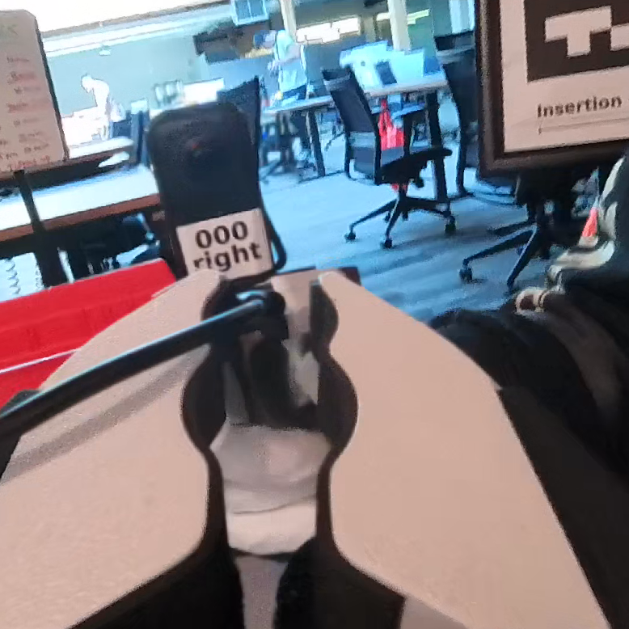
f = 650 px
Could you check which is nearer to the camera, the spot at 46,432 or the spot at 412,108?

The spot at 46,432

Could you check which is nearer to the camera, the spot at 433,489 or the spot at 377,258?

The spot at 433,489

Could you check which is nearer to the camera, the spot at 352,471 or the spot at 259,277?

The spot at 352,471

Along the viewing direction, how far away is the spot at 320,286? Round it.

12 cm

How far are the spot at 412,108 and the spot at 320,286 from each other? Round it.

395 cm

